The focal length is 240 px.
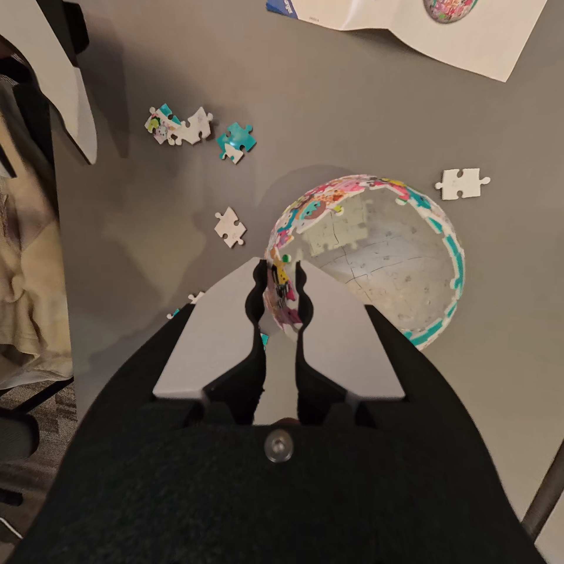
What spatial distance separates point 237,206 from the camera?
0.783 feet

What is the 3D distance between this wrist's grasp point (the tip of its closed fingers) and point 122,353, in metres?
0.27

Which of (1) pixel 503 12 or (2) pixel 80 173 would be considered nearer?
(1) pixel 503 12

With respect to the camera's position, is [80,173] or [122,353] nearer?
[80,173]

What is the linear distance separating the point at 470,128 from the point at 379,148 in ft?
0.24

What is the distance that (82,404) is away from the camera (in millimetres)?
319

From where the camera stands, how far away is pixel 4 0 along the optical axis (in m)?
0.13

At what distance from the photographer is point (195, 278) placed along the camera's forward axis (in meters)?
0.26

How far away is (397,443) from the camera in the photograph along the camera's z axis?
0.05 meters

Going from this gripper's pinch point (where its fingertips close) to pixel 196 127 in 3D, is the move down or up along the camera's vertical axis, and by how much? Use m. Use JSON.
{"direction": "up", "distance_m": 0.136}

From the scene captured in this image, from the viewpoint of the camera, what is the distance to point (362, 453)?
0.05m

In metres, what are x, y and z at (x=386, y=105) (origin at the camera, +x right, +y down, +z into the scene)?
(0.091, -0.152, 0.205)

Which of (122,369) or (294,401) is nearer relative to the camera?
(122,369)

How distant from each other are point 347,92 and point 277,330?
0.23 metres

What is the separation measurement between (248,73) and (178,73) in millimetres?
65

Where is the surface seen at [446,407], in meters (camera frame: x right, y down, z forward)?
(0.042, 0.032, 0.060)

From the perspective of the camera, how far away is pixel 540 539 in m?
0.28

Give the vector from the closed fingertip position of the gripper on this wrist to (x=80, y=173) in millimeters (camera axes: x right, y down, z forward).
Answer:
(-212, -104, 105)

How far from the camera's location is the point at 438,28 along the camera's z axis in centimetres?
18.7

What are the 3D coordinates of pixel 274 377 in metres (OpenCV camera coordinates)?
(-0.009, 0.112, 0.277)

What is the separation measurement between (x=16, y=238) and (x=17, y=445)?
0.29m

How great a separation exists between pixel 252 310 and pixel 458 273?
4.34 inches

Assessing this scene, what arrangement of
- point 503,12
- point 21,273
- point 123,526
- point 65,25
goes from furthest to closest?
point 21,273
point 503,12
point 65,25
point 123,526

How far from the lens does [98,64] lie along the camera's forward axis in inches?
8.77

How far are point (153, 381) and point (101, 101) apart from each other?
296 mm

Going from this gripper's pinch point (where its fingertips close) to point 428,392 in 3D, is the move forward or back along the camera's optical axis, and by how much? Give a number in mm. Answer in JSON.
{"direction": "back", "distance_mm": 79}

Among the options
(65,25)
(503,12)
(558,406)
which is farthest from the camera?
(558,406)
